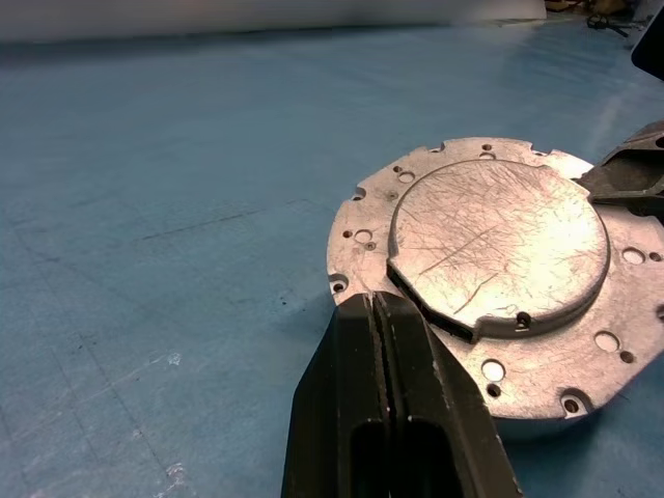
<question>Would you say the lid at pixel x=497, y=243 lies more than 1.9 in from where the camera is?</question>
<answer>yep</answer>
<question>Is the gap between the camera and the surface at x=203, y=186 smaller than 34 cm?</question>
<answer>yep</answer>
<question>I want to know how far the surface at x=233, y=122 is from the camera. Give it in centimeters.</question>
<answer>27.4 cm</answer>
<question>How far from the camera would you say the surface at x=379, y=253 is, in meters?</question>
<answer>0.119 m</answer>
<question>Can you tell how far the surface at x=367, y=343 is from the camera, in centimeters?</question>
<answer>7.5 cm</answer>
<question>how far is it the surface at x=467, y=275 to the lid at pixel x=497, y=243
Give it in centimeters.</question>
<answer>1.4 cm</answer>
